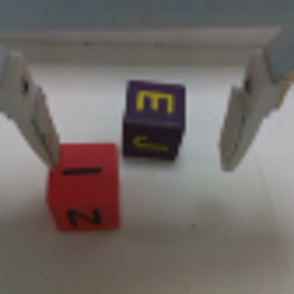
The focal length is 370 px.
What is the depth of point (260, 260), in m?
0.198
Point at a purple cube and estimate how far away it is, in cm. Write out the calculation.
Position in the image: (155, 117)
Edges: (151, 154), (157, 84)
Span in pixels = √((157 − 151)² + (154 − 84)²) = 70 px
Real span ≈ 4.1 cm
Distance = focal length × real span / span in pixels = 370 × 4.1 / 70 = 21.7 cm
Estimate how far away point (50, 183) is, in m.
0.171
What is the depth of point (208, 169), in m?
0.226
